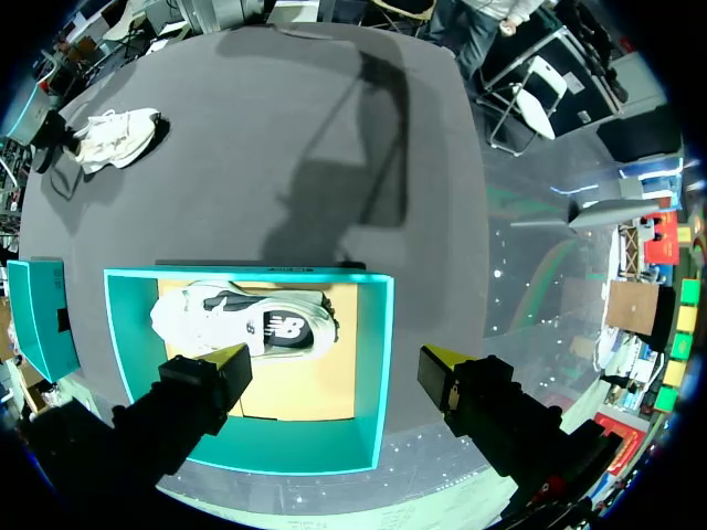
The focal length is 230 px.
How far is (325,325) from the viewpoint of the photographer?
0.276 meters

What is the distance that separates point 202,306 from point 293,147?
28.7cm

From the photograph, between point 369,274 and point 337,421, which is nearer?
point 369,274

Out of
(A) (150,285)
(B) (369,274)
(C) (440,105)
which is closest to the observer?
(B) (369,274)

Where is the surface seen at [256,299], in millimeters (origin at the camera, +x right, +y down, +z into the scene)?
(-117, 47, 290)

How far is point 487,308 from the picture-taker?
1.348m

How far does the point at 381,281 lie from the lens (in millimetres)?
243

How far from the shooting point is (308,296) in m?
0.336

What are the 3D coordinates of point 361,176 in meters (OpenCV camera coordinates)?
(0.027, -0.149, 0.376)

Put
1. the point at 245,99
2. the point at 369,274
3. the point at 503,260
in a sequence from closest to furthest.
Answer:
the point at 369,274
the point at 245,99
the point at 503,260

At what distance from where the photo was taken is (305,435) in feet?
1.056

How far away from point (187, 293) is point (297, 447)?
295 mm

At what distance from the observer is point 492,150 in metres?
1.328

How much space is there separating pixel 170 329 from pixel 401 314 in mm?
376

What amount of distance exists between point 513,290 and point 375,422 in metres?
1.649

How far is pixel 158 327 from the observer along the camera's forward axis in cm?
26.1

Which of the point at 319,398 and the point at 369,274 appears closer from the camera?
the point at 369,274

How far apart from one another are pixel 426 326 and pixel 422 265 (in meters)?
0.114

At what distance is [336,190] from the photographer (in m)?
0.370

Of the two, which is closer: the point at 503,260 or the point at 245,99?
the point at 245,99

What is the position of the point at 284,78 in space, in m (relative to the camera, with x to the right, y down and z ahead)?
(-0.121, -0.366, 0.343)

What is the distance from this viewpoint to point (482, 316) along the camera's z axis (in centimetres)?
43.1

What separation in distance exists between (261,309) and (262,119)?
32.7cm
